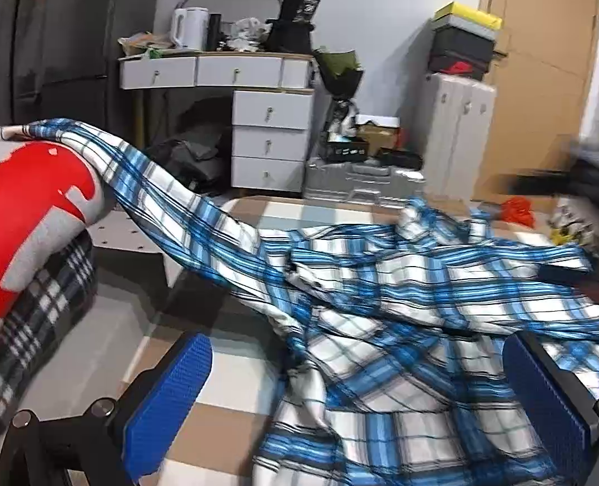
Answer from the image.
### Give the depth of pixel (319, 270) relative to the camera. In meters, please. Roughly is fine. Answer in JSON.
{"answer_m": 0.42}

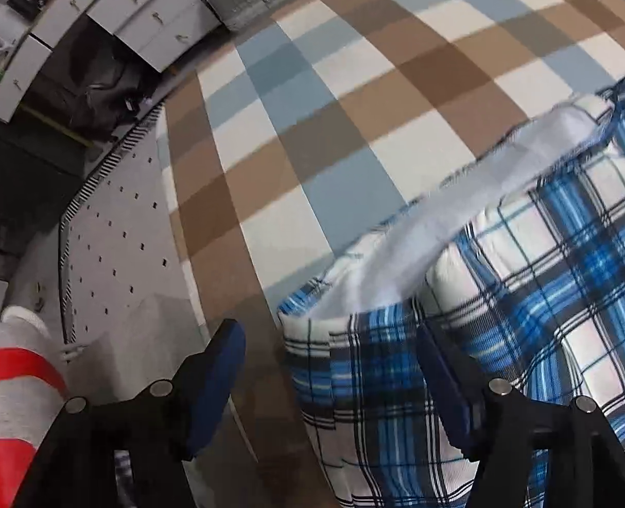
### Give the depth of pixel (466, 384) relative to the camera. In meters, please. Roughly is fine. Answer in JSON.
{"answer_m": 0.07}

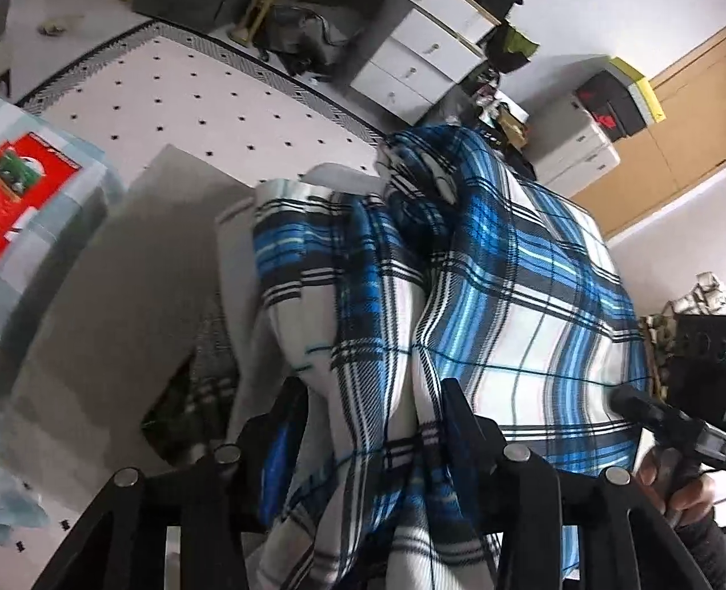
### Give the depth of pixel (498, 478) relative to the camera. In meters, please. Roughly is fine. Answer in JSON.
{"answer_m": 0.07}

